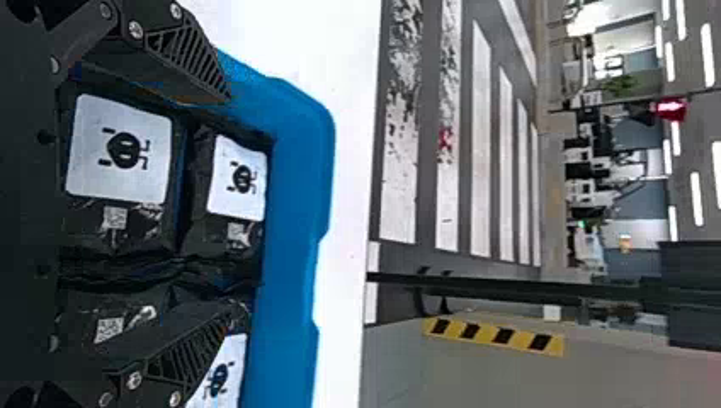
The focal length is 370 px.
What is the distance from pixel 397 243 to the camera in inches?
83.39

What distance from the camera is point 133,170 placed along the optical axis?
25.3 centimetres

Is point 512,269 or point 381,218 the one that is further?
point 512,269

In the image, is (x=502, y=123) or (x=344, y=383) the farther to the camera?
(x=502, y=123)

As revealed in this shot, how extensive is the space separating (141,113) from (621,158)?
8041 mm

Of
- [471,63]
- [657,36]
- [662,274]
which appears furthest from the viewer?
[657,36]

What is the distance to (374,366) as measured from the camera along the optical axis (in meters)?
1.86

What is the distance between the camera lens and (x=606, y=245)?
6.59 metres

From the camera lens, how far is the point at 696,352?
161.3cm

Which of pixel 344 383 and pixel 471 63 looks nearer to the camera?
pixel 344 383

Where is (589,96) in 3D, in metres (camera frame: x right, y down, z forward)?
(4.016, -1.917, 6.578)

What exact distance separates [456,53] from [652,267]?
5.60 meters

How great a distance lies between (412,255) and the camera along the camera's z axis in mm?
2271

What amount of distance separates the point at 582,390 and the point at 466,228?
4.961 feet

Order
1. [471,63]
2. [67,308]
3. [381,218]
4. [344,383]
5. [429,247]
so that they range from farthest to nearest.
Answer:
[471,63], [429,247], [381,218], [344,383], [67,308]

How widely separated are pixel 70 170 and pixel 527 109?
6207 millimetres

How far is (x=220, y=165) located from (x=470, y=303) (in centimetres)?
300.8

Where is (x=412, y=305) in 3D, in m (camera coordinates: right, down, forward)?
(0.284, 0.625, 2.244)

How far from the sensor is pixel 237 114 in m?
0.33

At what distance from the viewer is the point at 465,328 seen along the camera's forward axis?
222.4 centimetres

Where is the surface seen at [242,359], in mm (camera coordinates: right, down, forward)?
(-104, 133, 311)

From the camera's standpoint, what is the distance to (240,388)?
12.25 inches

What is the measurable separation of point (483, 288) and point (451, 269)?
1388 millimetres
